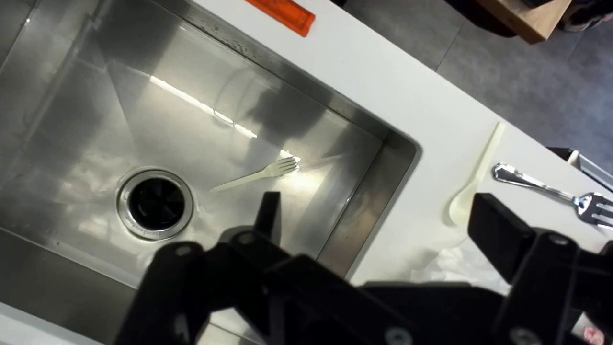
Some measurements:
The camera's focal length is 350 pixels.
Input: camera distance: the point at (9, 288) less than the point at (113, 28)?
Output: yep
Input: What's the distance from my viewpoint to the point at (484, 184)?
Output: 465 millimeters
Input: Measured from the camera, is the point at (469, 74) farther than the point at (282, 187)?
Output: yep
Input: Tell me the distance from the camera to the point at (284, 154).
Output: 600 millimeters
